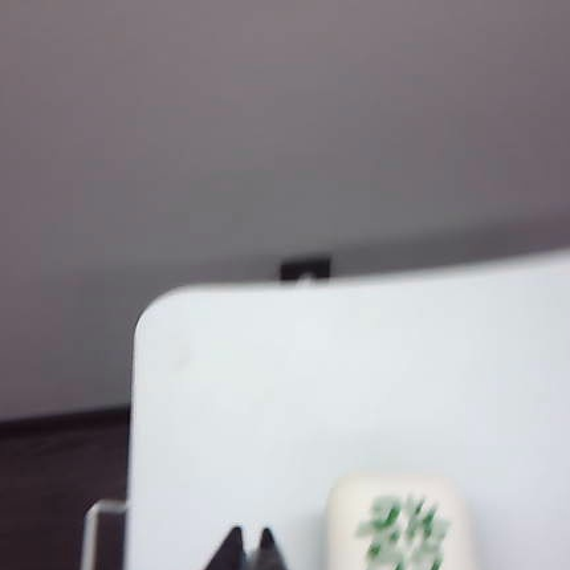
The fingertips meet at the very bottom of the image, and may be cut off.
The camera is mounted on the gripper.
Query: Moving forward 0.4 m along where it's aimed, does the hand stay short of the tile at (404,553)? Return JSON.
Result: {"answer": false}
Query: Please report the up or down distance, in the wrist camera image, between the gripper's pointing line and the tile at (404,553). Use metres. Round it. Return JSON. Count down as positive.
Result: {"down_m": 0.20}
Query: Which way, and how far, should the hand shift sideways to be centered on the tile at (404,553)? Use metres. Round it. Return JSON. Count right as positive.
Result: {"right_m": 0.06}
